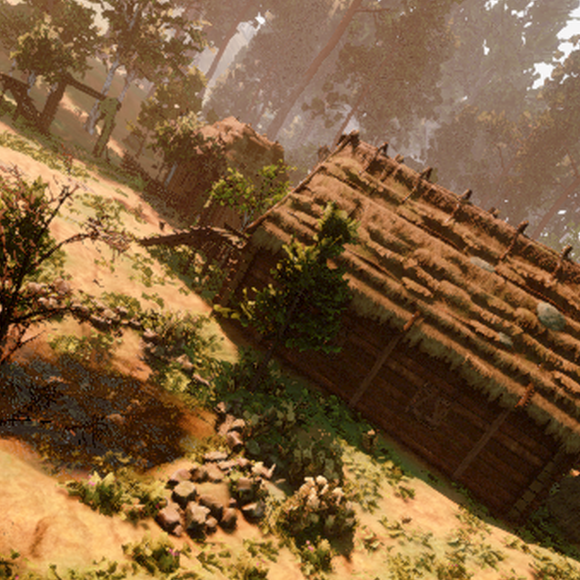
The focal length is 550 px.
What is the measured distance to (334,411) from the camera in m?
17.8

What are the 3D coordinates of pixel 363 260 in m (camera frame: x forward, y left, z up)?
(18.56, -2.44, 0.89)

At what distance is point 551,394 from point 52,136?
1207 inches

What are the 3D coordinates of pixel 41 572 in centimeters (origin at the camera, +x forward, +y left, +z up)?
(793, 380, -433)

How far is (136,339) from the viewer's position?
16767 millimetres

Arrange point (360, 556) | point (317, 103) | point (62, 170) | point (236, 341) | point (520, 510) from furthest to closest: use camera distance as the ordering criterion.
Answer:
point (317, 103) → point (62, 170) → point (236, 341) → point (520, 510) → point (360, 556)

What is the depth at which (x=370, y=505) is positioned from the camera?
1405cm

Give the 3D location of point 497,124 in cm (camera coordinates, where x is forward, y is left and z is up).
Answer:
(7290, -2637, 2082)

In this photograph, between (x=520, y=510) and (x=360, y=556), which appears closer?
(x=360, y=556)

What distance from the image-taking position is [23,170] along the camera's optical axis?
23.4 m

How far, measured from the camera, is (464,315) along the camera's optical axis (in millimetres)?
17854

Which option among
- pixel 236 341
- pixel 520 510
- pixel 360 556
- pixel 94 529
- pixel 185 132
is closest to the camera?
pixel 94 529

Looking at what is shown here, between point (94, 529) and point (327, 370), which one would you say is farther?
point (327, 370)

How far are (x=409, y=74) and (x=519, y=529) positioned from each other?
197 feet

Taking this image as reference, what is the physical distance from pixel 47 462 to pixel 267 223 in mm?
11057

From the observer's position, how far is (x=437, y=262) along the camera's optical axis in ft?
61.6

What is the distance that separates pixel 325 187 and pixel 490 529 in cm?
1249

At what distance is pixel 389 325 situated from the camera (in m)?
17.5

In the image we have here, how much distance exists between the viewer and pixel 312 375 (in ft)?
61.7

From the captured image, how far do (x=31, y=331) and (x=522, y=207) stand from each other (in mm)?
69927

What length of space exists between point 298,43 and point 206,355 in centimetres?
6918

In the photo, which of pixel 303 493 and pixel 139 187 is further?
pixel 139 187

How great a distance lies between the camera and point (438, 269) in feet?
61.3
